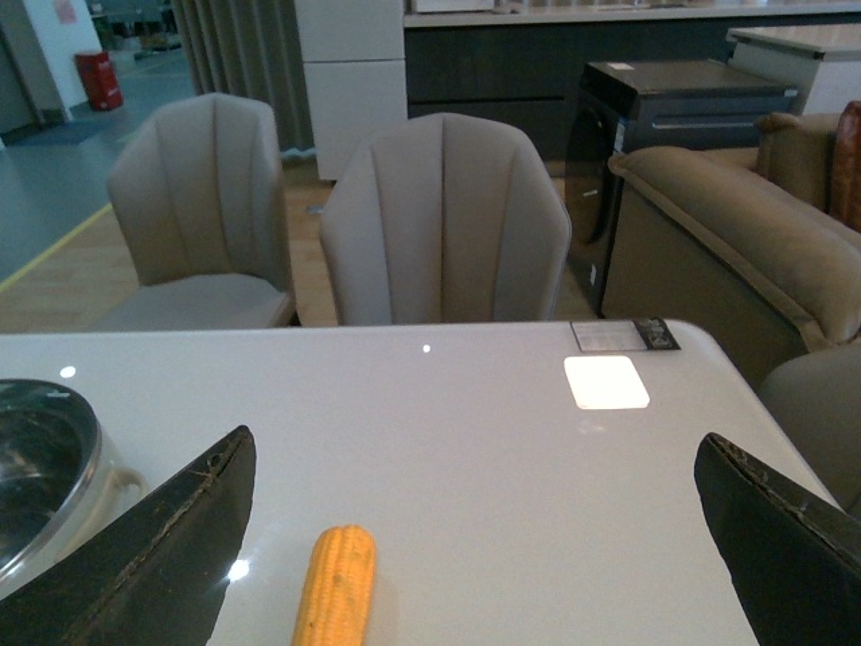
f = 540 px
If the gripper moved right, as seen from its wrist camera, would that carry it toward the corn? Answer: no
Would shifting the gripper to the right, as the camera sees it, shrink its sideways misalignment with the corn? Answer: no
